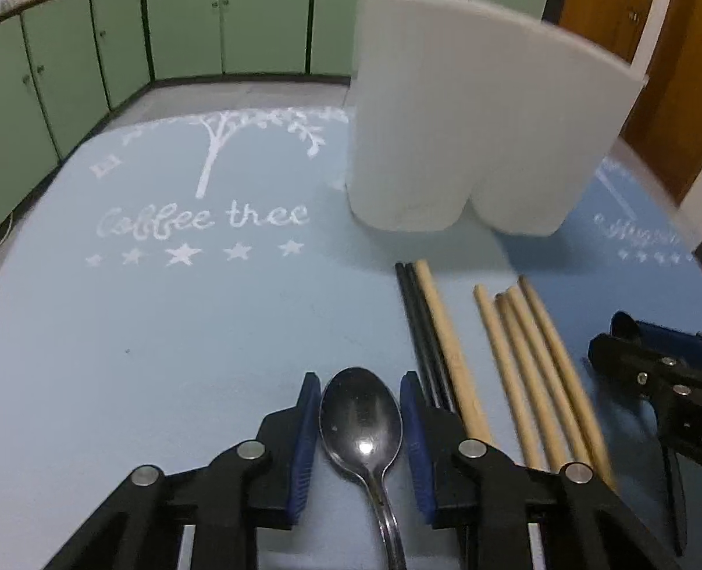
How far does the point at [251, 519] lie from the point of view of this shot?
a) 9.1 centimetres b) 4.0 centimetres c) 6.1 centimetres
c) 6.1 centimetres
How far does the point at [267, 563] lie from the point of view of this shot?
a) 1.9 centimetres b) 8.8 centimetres c) 5.3 centimetres d) 3.2 centimetres
b) 8.8 centimetres
How far does the point at [389, 106] lie from the point of view of this shot?
a) 13.3 centimetres b) 57.1 centimetres c) 27.6 centimetres
a) 13.3 centimetres
